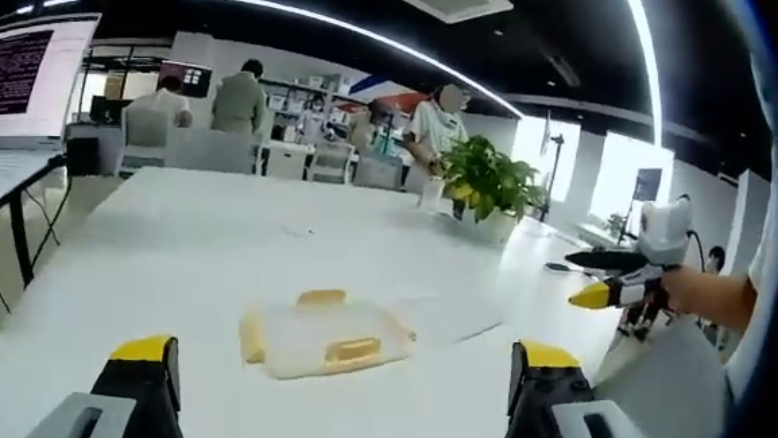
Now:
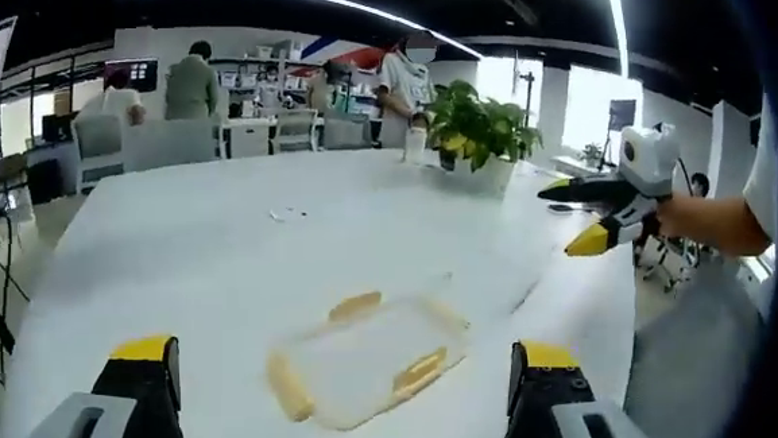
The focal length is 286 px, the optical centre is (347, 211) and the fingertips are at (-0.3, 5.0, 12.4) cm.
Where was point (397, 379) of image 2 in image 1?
[330, 349]
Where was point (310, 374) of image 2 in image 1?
[270, 336]
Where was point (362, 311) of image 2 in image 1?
[326, 303]
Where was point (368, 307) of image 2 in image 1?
[332, 302]
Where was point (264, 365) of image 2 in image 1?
[237, 322]
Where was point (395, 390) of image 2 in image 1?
[328, 358]
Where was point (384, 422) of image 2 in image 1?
[314, 382]
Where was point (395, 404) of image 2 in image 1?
[328, 373]
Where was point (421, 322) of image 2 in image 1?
[375, 322]
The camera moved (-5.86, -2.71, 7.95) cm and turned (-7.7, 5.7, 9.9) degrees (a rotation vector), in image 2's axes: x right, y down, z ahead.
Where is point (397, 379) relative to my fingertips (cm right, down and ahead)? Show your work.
In image 1: (330, 349)
Lens distortion: too large to triangulate
Depth ≈ 18.9 cm
Right of the camera ≈ 3.8 cm
Down from the camera ≈ 12.9 cm
Offset = (right, down, depth) − fingertips = (3.8, 12.9, 18.9) − (-0.3, 5.0, 12.4) = (4.1, 7.9, 6.5) cm
Between the fingers? no
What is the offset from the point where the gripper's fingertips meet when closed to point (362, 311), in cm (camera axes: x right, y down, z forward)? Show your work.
In image 1: (326, 303)
Lens distortion: small
Without the rotation = (326, 303) rotated by (7.7, -5.7, -9.9) degrees = (311, 267)
Disparity in x = 311 − 362 = -51 px
Pixels from centre = 311 − 347 = -36 px
Depth = (focal length × move right − pixels from centre × move ahead) ÷ disparity = (286 × (-5.86) − (-36) × 7.95) ÷ (-51) = (-1675.96 − (-286.2)) ÷ (-51) = -1389.76 ÷ (-51) = 27.3 cm
Right of the camera ≈ 1.5 cm
Down from the camera ≈ 10.1 cm
Offset = (right, down, depth) − fingertips = (1.5, 10.1, 27.3) − (-0.3, 5.0, 12.4) = (1.8, 5.1, 14.9) cm
Between the fingers? no
